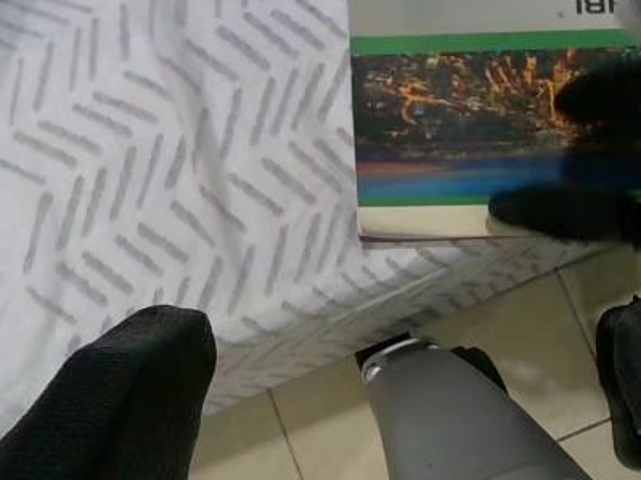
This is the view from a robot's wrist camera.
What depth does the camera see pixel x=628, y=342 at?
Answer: 9.3cm
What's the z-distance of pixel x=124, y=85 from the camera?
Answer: 33.3cm
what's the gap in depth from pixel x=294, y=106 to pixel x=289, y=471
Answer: 43.4cm
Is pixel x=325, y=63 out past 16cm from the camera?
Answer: yes
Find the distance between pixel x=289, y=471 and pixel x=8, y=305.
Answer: 50.9cm
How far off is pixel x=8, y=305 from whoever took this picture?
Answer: 32.7cm
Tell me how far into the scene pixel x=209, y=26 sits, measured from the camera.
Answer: 33.4cm
